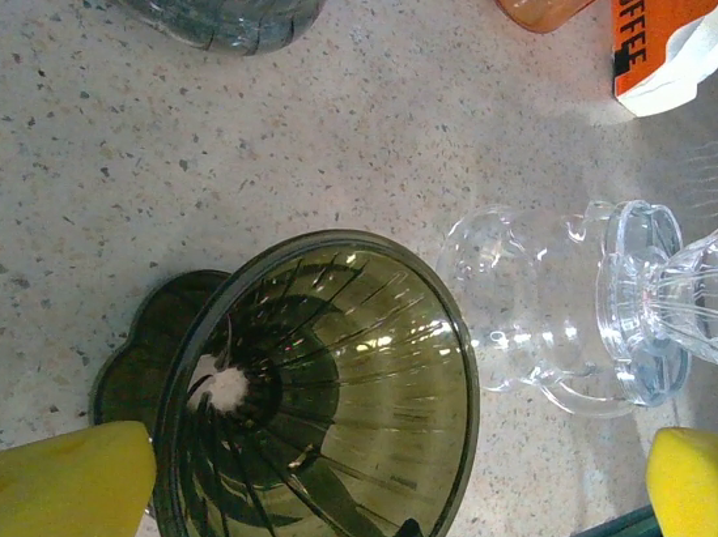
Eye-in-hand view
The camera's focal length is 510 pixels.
**For alignment with the orange-white pack, what lateral step should the arm take? (in centimeters) Format: JSON Count right as positive.**
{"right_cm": 23.5}

**How far forward of the tool tip is the orange-white pack, along the tool axis? (in centimeters) Format: JSON**
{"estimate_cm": 37.0}

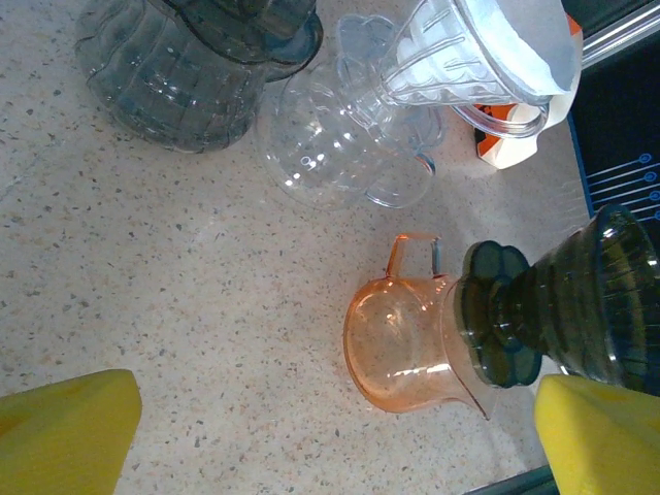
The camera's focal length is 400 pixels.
**For alignment with the dark green dripper, what lateral step should the arm take? (in centimeters) Format: JSON Use signs: + is right.**
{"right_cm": 11.1}

**How far forward of the tool tip is the dark green dripper, along the tool axis? (in centimeters) Format: JSON**
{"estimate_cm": 8.2}

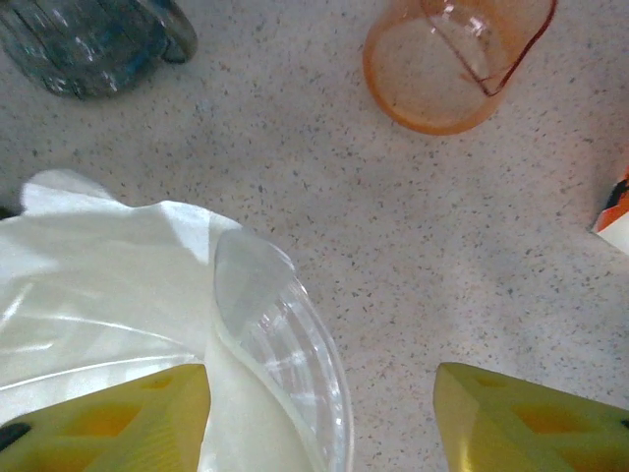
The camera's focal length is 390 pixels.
**For alignment with the orange translucent cup, what lateral step should the arm take? (in centimeters) Format: JSON Positive means right.**
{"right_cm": 9.1}

**How far forward of the tool tip is the orange translucent cup, along the tool axis? (in centimeters) Format: JSON**
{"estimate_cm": 24.4}

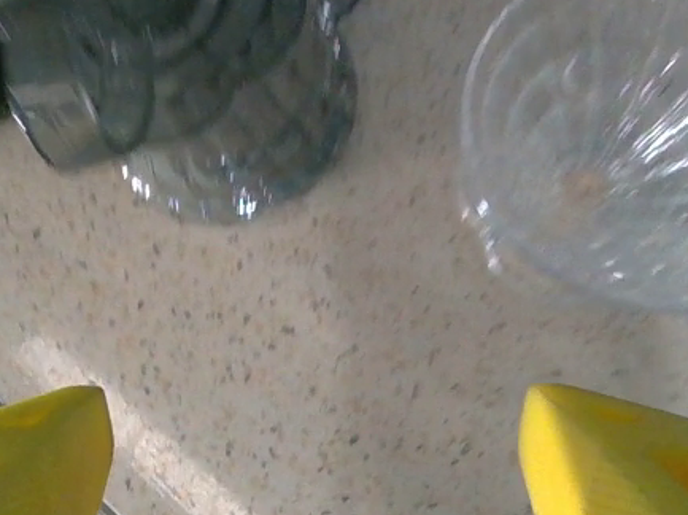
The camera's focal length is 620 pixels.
**For alignment with the handle seen at (336, 3), what lateral step should the arm take? (in centimeters) Format: JSON Positive means right.**
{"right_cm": 1.2}

**How far forward of the tool tip is the handle seen at (336, 3), along the tool axis? (in centimeters) Format: JSON**
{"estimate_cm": 22.1}

